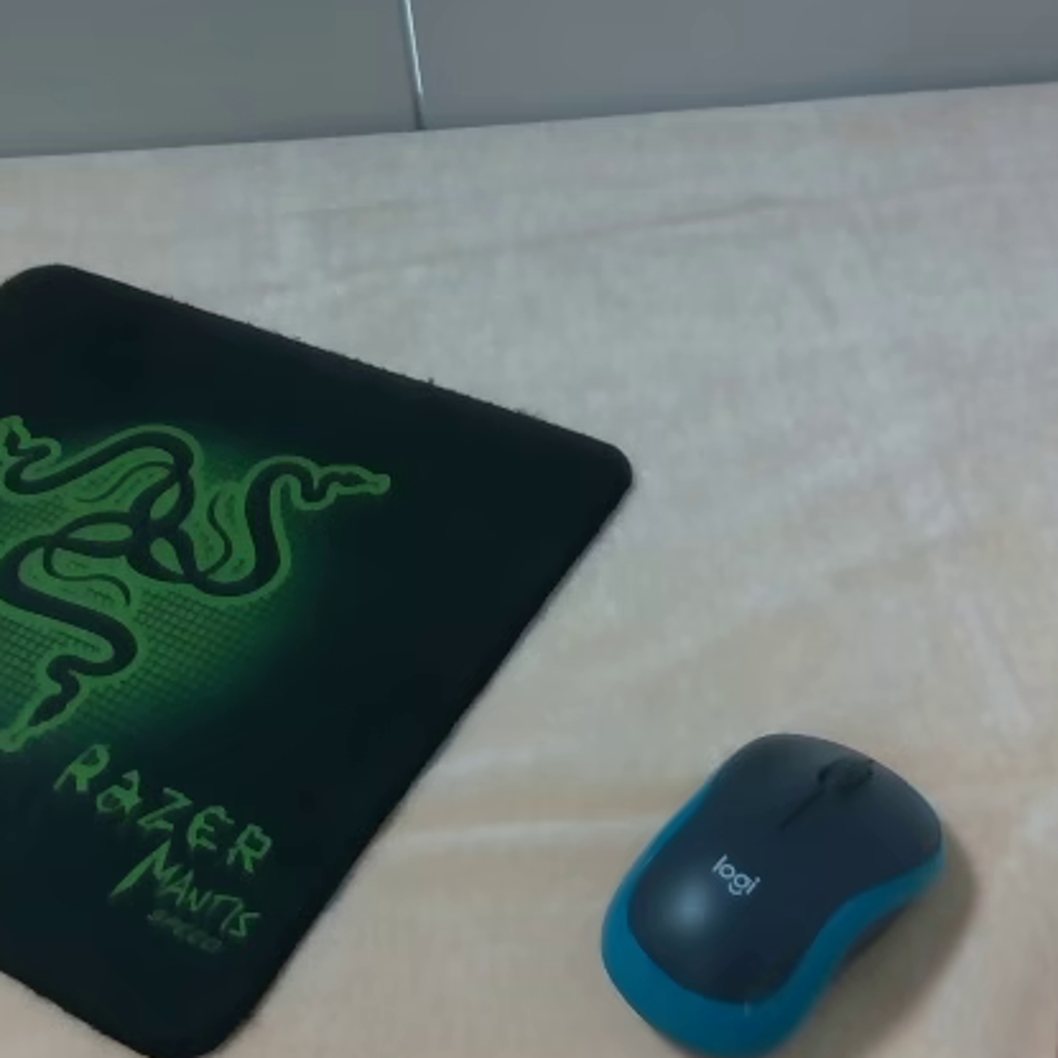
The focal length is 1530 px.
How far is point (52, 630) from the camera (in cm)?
50.1
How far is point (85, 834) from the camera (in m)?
0.446
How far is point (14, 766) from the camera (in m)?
0.466
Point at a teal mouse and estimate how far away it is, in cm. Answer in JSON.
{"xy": [781, 896], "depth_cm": 36.5}
